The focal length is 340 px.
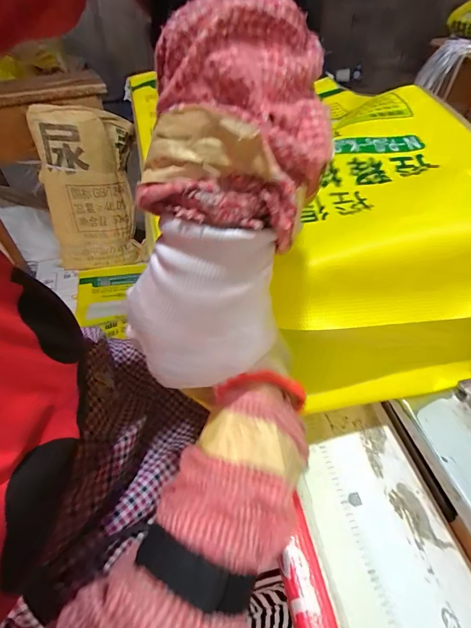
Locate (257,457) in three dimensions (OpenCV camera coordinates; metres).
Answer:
(0.013, 0.085, 0.200)

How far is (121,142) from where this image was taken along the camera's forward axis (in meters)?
1.199

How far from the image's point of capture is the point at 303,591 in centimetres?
25.4

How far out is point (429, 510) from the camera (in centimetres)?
29.5

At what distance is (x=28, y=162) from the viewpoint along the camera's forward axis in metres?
1.208

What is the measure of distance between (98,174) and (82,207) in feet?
0.474

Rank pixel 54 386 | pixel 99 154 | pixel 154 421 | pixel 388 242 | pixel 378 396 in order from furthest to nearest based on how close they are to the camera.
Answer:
pixel 99 154 > pixel 154 421 > pixel 378 396 > pixel 388 242 > pixel 54 386

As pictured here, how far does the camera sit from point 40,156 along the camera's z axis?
117.2cm

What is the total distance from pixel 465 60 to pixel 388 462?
1.910 metres

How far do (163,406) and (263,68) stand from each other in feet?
1.385

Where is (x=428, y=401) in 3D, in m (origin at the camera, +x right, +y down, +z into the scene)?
(0.178, 0.080, 0.312)

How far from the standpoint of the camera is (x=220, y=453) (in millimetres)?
204

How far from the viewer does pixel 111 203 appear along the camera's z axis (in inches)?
51.61

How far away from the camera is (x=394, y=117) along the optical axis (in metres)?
0.422

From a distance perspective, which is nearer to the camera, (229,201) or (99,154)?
(229,201)

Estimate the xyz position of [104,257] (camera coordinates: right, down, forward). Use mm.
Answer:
(-548, -237, 1407)

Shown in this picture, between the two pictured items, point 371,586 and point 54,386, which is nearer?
point 54,386

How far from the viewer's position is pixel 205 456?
0.208m

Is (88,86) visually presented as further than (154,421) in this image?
Yes

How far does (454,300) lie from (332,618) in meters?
0.255

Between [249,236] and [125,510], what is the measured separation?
0.326 m

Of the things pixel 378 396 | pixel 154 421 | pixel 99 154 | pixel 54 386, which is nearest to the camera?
pixel 54 386

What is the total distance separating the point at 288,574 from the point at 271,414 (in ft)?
0.500
